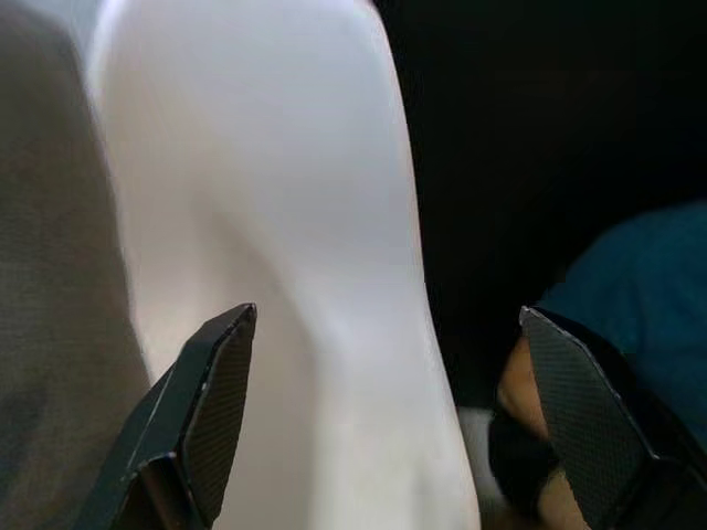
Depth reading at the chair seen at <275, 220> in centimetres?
47.7
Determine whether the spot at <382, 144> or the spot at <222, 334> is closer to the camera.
spot at <222, 334>
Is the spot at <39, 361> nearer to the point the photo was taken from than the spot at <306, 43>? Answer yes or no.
Yes
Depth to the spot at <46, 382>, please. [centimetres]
11.0
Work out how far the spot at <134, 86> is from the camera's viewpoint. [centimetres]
38.6
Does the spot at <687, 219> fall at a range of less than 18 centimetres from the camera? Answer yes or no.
No
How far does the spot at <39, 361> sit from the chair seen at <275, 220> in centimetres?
37.2
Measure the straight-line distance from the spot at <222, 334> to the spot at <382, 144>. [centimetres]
36.1
